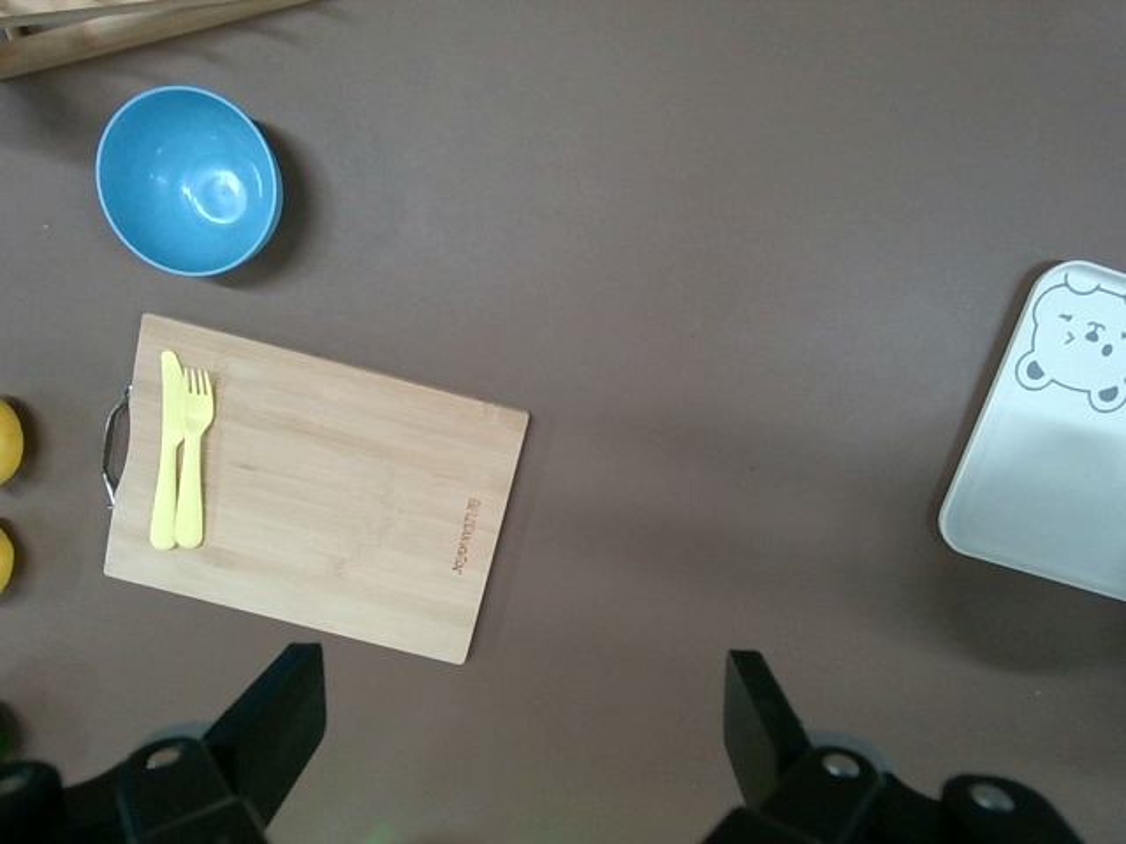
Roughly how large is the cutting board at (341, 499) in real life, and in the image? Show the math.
Physical span ≈ 32.4 cm
Edge pixels: (128, 445), (496, 539)
Apparent span = sqrt((496 - 128)^2 + (539 - 445)^2) = 380 px
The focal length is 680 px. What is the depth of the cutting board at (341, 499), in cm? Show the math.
Depth = focal length * physical span / apparent span = 680 * 32.4 / 380 = 58.0 cm
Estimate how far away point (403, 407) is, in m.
0.57
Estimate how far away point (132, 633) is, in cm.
61.7
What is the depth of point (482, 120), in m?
0.55
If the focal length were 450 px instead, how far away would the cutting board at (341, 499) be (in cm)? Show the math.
Depth = focal length * physical span / apparent span = 450 * 32.4 / 380 = 38.4 cm
